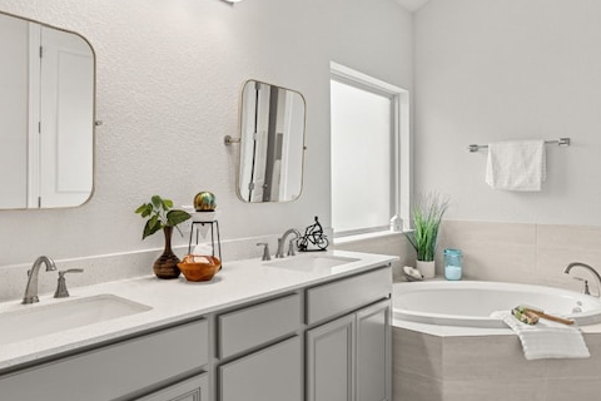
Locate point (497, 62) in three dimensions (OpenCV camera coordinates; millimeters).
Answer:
(1429, -1008, 3627)

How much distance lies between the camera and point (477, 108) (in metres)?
3.72

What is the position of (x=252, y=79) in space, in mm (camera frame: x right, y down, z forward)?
(-243, -607, 2421)

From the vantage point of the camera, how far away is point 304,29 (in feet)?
9.10

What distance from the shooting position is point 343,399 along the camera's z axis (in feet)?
7.05

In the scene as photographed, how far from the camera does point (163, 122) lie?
199cm

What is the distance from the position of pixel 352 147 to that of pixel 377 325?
148 centimetres

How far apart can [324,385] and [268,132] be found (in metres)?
1.25

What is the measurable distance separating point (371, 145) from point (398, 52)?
751 millimetres

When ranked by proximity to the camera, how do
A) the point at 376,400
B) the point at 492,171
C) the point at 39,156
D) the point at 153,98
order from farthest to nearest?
the point at 492,171, the point at 376,400, the point at 153,98, the point at 39,156

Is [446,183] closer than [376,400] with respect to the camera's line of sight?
No

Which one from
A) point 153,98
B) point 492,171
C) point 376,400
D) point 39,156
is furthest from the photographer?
point 492,171

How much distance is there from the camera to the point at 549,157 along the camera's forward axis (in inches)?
136

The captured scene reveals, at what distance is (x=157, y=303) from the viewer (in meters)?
1.48

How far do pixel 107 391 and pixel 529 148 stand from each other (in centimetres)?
315

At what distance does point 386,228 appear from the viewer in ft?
12.5

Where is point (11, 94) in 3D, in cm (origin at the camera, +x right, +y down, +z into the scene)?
(-92, -34, 149)

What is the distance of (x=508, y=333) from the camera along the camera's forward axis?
8.10ft

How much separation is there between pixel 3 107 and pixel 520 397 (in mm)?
2572

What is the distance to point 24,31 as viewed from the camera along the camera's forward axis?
1513mm

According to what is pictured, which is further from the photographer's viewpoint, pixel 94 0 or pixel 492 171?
pixel 492 171

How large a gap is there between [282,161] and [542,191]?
6.46ft

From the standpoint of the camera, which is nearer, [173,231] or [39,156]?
[39,156]
